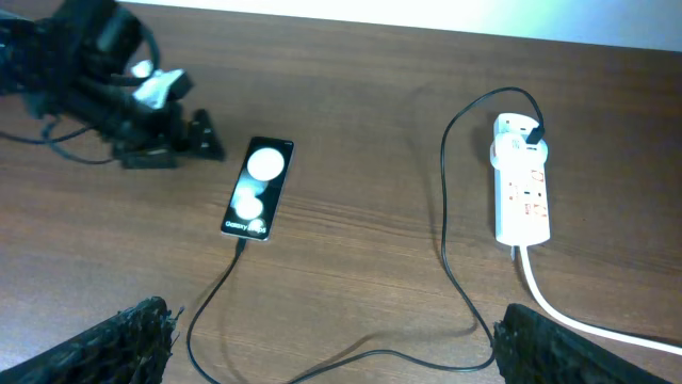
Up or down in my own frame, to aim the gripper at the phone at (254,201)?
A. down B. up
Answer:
A. down
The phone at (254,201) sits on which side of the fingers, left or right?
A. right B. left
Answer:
B. left
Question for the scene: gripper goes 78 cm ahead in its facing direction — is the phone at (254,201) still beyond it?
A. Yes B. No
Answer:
B. No
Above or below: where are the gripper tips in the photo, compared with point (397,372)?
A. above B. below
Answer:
A. above
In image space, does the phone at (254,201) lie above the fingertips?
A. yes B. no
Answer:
A. yes
